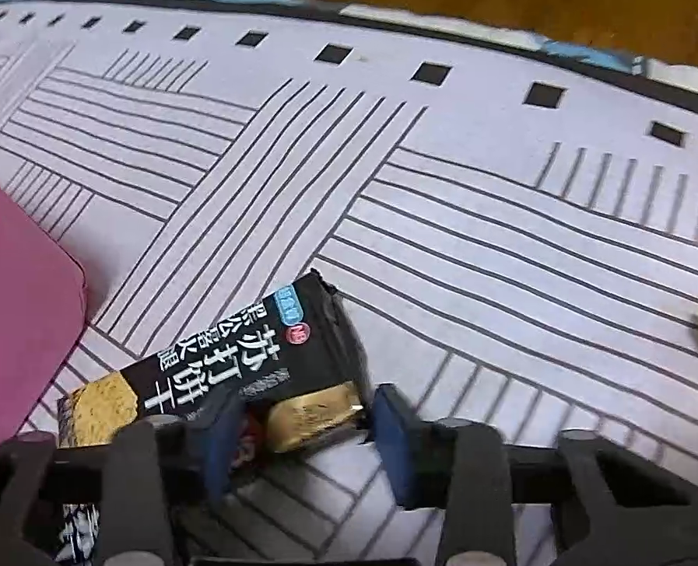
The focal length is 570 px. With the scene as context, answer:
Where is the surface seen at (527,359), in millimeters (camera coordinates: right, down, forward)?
(56, 24, 176)

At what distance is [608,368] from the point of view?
0.549 feet

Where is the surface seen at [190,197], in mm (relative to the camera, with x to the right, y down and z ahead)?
(-70, -38, 249)

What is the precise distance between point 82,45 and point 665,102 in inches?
14.59

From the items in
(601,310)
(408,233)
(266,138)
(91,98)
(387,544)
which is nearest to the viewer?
(387,544)

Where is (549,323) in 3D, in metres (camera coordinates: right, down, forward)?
(0.065, 0.013, 0.180)

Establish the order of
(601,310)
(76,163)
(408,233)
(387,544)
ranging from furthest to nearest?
(76,163) → (408,233) → (601,310) → (387,544)

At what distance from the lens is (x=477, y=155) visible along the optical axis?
0.734ft

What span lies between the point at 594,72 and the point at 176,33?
0.250m

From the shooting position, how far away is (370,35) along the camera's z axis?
28.4cm

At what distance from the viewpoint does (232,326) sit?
0.182m

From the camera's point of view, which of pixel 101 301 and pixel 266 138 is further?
pixel 266 138

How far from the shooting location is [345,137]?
245 mm

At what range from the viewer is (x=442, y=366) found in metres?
0.182

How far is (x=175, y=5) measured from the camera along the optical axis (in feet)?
1.184

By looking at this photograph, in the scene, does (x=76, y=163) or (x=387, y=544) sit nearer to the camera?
(x=387, y=544)

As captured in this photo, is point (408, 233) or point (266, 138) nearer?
point (408, 233)

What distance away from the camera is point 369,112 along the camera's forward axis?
251 mm

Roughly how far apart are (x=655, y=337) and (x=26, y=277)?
21.9 cm

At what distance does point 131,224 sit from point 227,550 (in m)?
0.152

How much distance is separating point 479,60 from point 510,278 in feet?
0.395

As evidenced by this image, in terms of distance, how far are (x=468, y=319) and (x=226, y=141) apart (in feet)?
0.476

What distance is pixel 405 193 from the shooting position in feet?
0.728
